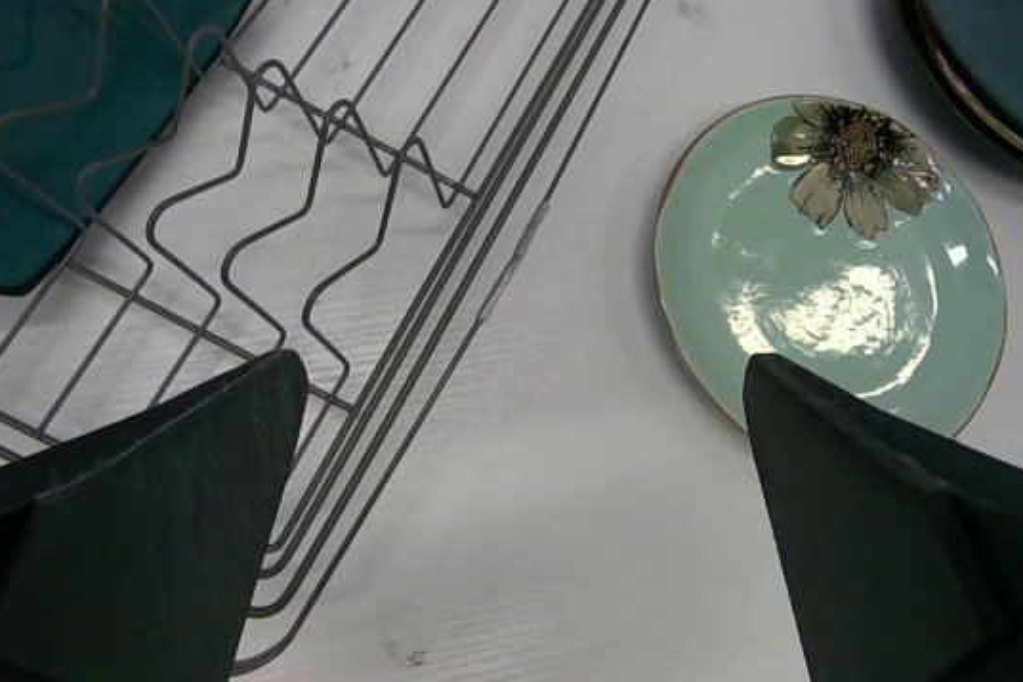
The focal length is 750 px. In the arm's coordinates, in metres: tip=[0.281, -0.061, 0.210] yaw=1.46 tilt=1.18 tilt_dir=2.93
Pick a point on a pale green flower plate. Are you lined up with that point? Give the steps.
Pale green flower plate: pixel (819, 241)
Going straight down, the gripper lands at: (435, 440)
Offset right in the image ≈ 0.195 m
Offset up in the image ≈ 0.107 m
Image right, in the arm's axes = (cos(yaw), sin(yaw)) = (cos(1.46), sin(1.46)) = (0.111, 0.994)
Image up, in the arm's axes = (-sin(yaw), cos(yaw)) = (-0.994, 0.111)
Move = offset right × image right + offset up × image up = 0.195 × (0.111, 0.994) + 0.107 × (-0.994, 0.111) = (-0.085, 0.206) m
Target = tip + move = (0.281, -0.061) + (-0.085, 0.206) = (0.196, 0.145) m
Length of the move = √((-0.085)² + 0.206²) = 0.223 m
Lined up (within 0.02 m)? 0.223 ≥ 0.02, so no
